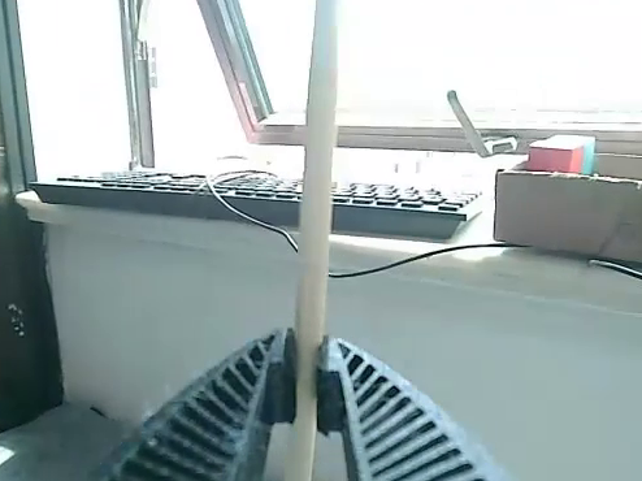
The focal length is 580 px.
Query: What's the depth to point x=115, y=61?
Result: 74.2cm.
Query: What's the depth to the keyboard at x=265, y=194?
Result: 49.5cm.
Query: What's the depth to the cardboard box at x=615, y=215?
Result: 34.9cm.
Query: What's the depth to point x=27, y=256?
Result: 69.0cm.
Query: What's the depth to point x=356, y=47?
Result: 84.2cm.
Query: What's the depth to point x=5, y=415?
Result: 70.2cm.
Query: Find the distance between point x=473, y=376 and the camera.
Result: The camera is 45.3cm from point x=473, y=376.
